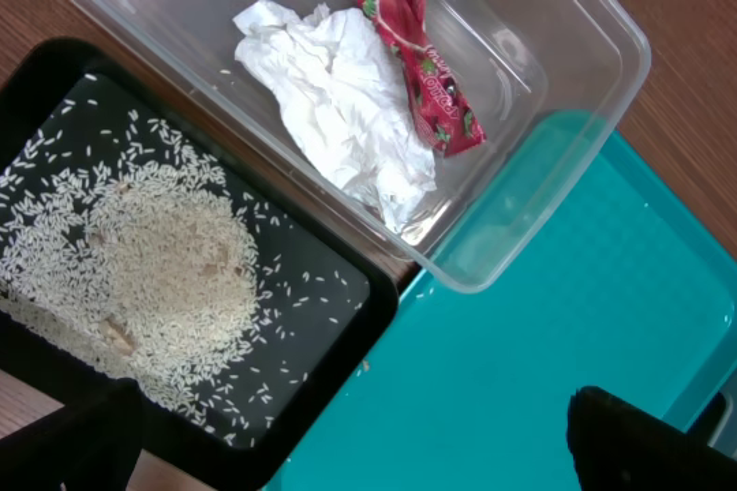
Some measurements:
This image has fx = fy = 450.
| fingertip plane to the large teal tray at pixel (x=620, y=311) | 25.7 centimetres |
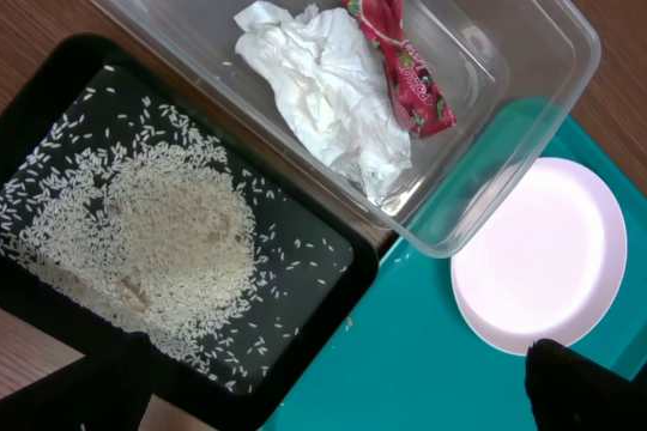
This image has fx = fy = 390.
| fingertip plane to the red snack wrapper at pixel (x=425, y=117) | 22.0 centimetres |
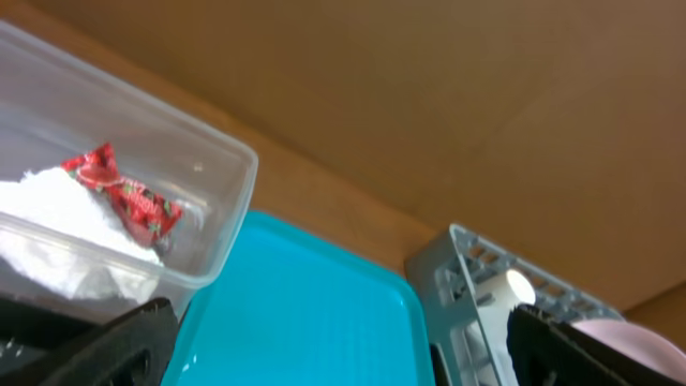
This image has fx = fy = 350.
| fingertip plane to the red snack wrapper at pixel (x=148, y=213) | 20.9 centimetres |
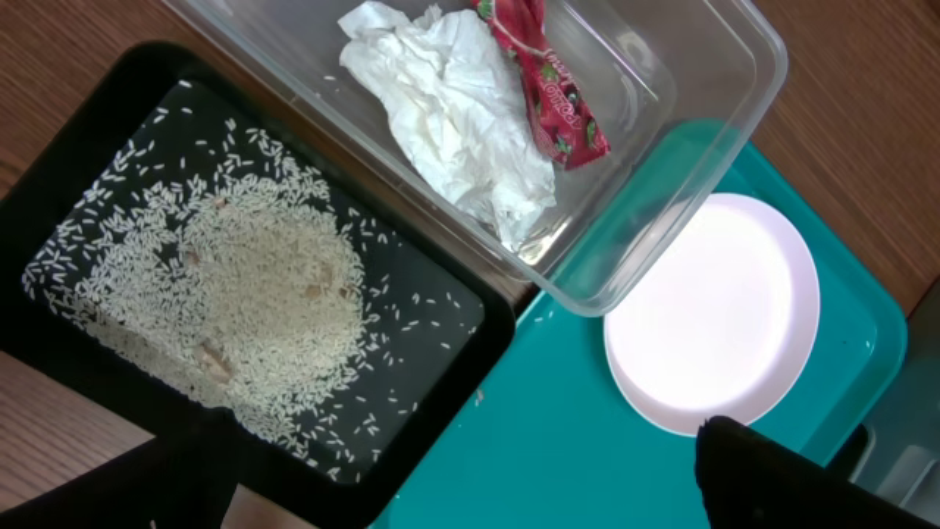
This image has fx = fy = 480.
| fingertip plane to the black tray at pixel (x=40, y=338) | 16.5 centimetres |
